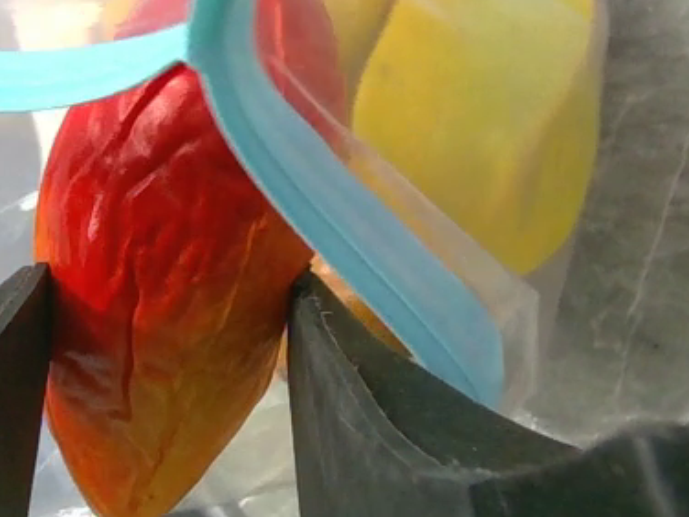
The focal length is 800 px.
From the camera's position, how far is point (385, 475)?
0.077 m

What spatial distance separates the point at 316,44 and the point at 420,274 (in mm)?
41

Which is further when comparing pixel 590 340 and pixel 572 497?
pixel 590 340

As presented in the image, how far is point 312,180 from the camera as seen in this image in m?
0.102

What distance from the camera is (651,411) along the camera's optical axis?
0.858ft

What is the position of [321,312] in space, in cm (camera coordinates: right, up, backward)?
(-0.4, -0.8, -12.2)

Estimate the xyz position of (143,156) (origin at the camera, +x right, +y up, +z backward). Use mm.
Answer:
(-31, 16, -119)

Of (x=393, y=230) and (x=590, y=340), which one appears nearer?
(x=393, y=230)

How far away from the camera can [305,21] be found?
0.409 ft

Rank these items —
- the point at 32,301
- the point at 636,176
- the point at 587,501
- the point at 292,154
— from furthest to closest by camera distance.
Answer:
the point at 636,176 → the point at 32,301 → the point at 292,154 → the point at 587,501

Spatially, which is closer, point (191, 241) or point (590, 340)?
point (191, 241)

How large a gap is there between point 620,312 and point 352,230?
187 millimetres

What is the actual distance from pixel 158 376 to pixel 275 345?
2.3cm

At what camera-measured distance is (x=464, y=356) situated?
11.5 centimetres

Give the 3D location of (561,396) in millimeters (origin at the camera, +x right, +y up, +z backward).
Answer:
(69, -44, -281)

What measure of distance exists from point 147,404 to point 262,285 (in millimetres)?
29

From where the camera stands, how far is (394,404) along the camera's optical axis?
8.8 cm

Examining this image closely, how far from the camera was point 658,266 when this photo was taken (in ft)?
0.864

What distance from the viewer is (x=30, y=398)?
121 mm

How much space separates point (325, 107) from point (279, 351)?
0.154 feet

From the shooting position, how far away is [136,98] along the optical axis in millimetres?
120

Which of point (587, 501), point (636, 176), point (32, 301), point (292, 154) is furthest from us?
point (636, 176)

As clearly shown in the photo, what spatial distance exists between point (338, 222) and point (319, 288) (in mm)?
32
